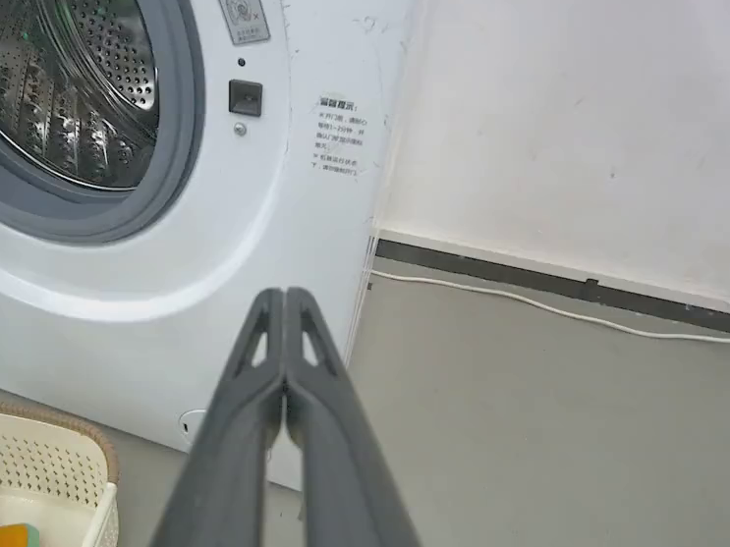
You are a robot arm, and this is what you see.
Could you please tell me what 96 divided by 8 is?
12
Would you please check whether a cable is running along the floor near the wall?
Yes, there is.
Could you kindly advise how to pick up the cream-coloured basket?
Grip it gently by the rim and keep it level so that nothing inside falls out.
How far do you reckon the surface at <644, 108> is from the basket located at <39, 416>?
89.3 cm
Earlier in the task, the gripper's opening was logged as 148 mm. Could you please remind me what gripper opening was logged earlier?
148 mm
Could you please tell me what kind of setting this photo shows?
An indoor laundry area with a grey floor
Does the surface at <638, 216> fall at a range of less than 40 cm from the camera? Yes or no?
no
